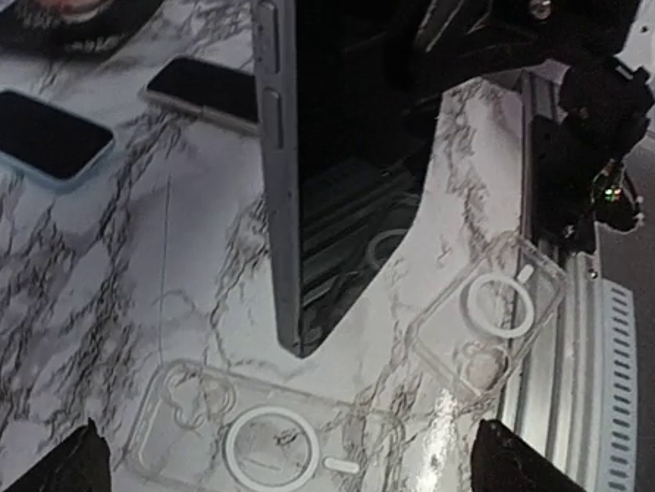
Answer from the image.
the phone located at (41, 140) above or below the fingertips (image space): above
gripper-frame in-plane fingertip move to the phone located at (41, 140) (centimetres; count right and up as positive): (-21, -3)
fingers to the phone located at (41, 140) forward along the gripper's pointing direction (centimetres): 31
